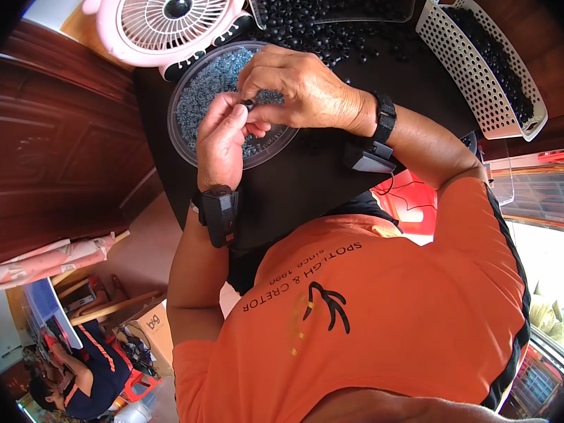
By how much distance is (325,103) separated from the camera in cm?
19.2

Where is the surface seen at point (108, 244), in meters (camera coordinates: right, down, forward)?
(-1.100, 0.198, 1.033)

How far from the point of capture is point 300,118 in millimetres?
207

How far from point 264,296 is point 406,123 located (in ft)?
0.918

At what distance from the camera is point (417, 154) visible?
0.754 ft

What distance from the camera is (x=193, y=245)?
26.5cm

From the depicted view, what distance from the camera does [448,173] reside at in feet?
0.757

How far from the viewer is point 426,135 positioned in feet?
0.707

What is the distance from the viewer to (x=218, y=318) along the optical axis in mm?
310

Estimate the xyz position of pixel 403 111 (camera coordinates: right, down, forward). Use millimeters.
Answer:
(151, -126, 218)

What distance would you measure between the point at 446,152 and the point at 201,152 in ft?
0.989

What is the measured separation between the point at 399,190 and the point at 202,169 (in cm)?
89.0

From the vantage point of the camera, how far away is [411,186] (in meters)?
0.867

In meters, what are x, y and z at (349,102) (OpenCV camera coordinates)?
(0.072, -0.118, 0.203)

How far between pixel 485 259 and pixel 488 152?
678mm

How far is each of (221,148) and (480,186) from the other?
0.312 meters

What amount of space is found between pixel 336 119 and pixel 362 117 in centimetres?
3.2

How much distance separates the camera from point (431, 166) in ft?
0.768
